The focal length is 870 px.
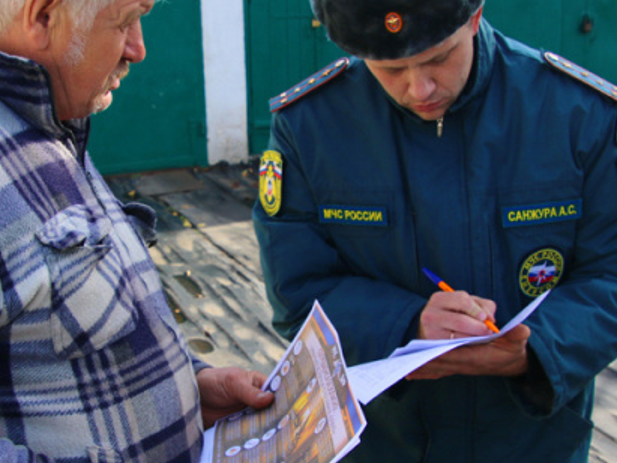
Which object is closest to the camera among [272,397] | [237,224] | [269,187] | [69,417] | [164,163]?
[69,417]

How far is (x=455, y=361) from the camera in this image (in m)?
1.61

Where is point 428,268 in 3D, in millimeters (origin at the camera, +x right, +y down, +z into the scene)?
(245, 76, 1824)

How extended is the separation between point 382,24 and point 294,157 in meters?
0.41

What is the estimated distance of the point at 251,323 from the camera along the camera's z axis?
17.3 feet

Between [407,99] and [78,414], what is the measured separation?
2.90 feet

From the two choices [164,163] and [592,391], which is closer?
[592,391]

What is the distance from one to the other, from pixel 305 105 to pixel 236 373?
615 millimetres

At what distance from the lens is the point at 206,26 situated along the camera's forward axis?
9.69 m

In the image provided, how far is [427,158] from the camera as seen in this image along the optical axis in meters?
1.81

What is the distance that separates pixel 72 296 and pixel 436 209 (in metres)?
0.81

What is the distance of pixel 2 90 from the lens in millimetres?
1314

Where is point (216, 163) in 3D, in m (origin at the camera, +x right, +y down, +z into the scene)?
(-1.06, -0.78, 10.02)

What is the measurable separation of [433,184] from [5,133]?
869mm

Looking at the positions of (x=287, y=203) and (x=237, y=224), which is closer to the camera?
(x=287, y=203)

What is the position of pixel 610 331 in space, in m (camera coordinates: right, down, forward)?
(0.57, 0.19, 1.71)

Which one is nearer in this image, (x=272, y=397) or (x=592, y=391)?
(x=272, y=397)

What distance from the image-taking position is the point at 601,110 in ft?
5.92

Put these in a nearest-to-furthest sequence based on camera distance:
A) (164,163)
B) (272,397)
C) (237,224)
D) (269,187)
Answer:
(272,397) < (269,187) < (237,224) < (164,163)

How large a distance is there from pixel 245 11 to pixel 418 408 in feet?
28.0

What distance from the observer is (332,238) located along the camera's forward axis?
1914mm

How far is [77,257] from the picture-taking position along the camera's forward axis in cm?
129

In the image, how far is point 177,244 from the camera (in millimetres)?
7090
